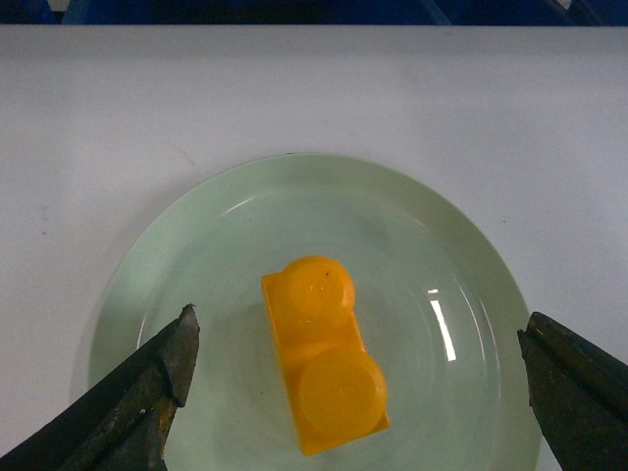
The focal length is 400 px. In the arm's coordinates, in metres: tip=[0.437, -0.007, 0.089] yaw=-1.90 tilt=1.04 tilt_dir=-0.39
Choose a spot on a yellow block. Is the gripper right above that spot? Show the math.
Yellow block: at (325, 357)
Spot straight below the gripper: (345, 355)
Error right in the image ~ -0.005 m
Error up in the image ~ 0.000 m
Image right, in the arm's axes = (cos(yaw), sin(yaw)) = (cos(-1.90), sin(-1.90)) = (-0.323, -0.946)
Image up, in the arm's axes = (-sin(yaw), cos(yaw)) = (0.946, -0.323)
Move = error right * image right + error up * image up = -0.005 * (-0.323, -0.946) + 0.000 * (0.946, -0.323) = (0.002, 0.005) m
Target = tip + move = (0.437, -0.007) + (0.002, 0.005) = (0.439, -0.002) m
Distance to move = sqrt(0.002**2 + 0.005**2) = 0.005 m
Lined up (within 0.02 m)? 0.005 < 0.02, so yes
